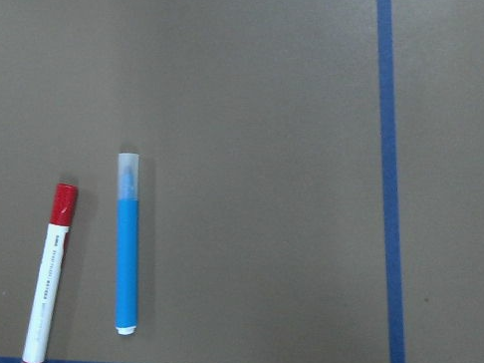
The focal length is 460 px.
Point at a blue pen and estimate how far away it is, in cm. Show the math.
Pixel: (128, 160)
Endpoints: (126, 334), (127, 153)
Size in pixels = sqrt((127 - 126)**2 + (334 - 153)**2) = 181 px
Real size ~ 13.3 cm
Distance = focal length * real size / size in pixels = 460 * 13.3 / 181 = 33.8 cm
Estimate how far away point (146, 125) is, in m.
0.356
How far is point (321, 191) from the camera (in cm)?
32.9
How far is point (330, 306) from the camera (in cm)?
32.3
